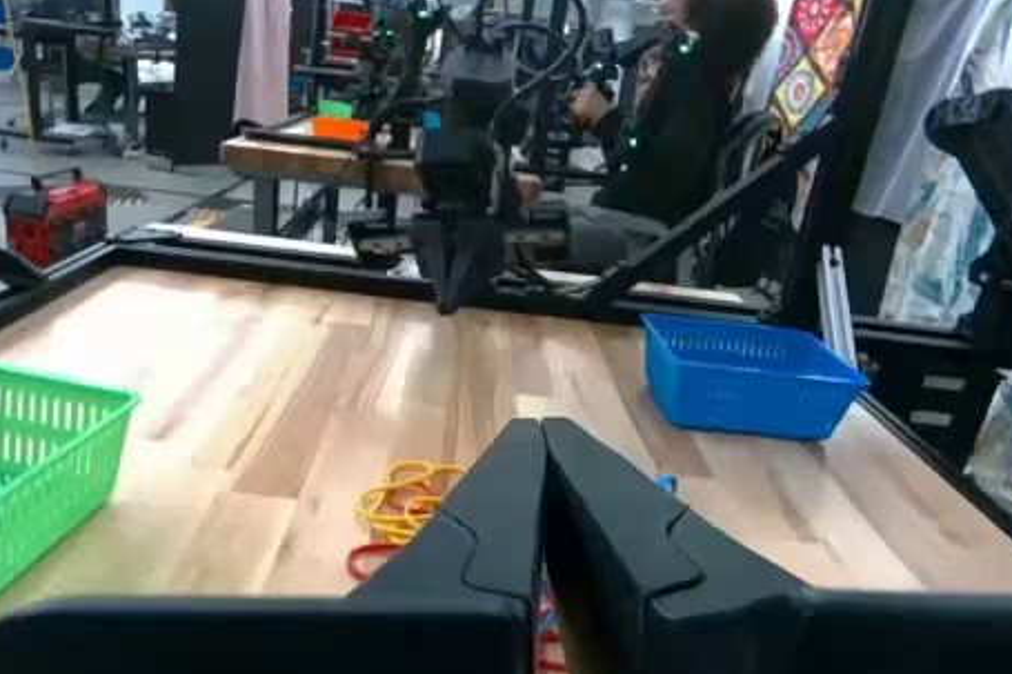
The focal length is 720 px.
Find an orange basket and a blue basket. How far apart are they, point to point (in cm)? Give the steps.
Orange basket: at (330, 130), depth ≈ 200.6 cm
Blue basket: at (750, 379), depth ≈ 53.5 cm
Offset across the image ≈ 85.6 cm
Depth offset = 200.6 − 53.5 = 147.1 cm
Straight-line distance = √(offset across the image² + depth offset²) = √(85.6² + 147.1²) = 170.2 cm
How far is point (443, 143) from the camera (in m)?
0.565
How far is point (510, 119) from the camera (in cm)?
62.8
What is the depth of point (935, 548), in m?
0.441
